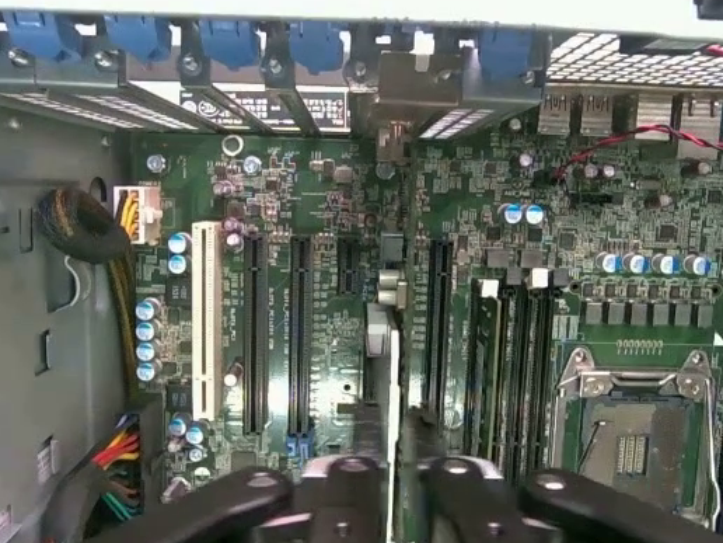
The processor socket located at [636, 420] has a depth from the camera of 25.7 centimetres.
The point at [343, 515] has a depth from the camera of 9.1 centimetres.
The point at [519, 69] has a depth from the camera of 12.5 centimetres.
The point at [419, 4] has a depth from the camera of 9.0 centimetres.
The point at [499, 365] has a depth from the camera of 25.2 centimetres.
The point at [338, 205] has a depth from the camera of 24.4 centimetres.
